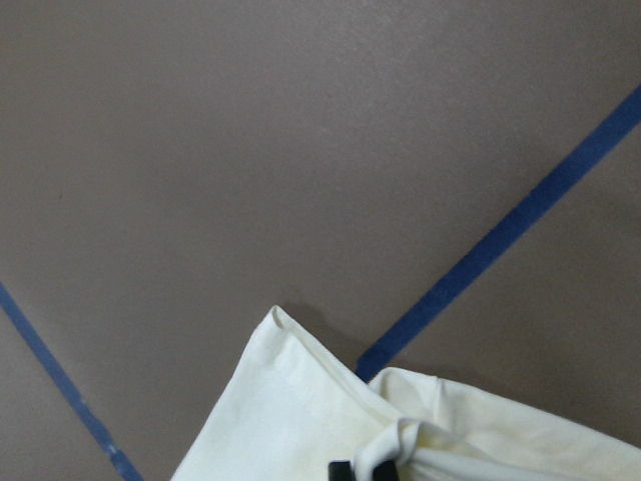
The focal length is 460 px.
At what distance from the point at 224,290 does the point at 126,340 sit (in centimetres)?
6.7

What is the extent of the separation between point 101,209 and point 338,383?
0.162 m

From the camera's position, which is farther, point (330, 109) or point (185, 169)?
point (185, 169)

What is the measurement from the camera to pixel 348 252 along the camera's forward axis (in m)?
0.211

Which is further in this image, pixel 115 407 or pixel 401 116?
pixel 115 407

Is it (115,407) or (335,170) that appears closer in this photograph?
(335,170)

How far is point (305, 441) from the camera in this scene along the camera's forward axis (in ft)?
0.694

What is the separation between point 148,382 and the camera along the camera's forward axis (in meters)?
0.246

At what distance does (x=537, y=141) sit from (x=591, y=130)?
2.0 cm

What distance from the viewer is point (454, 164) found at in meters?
0.197

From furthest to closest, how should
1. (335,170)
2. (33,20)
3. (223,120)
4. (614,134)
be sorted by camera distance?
(33,20)
(223,120)
(335,170)
(614,134)

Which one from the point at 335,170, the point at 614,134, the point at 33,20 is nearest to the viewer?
the point at 614,134

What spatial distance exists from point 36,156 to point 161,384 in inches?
6.10

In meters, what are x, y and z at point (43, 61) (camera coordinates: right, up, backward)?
(-0.166, 0.106, -0.275)

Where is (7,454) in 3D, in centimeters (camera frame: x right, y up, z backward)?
(-18.9, -13.0, -27.7)

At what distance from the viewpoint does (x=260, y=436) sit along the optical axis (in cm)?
22.0

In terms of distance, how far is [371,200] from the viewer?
20.8 cm

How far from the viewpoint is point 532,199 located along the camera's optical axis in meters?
0.186

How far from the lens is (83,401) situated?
0.260 meters

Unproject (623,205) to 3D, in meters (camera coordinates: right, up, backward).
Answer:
(0.115, 0.013, -0.176)

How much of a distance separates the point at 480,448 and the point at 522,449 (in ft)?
0.052

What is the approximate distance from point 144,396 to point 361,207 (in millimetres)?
153

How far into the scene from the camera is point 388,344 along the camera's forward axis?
0.203 metres
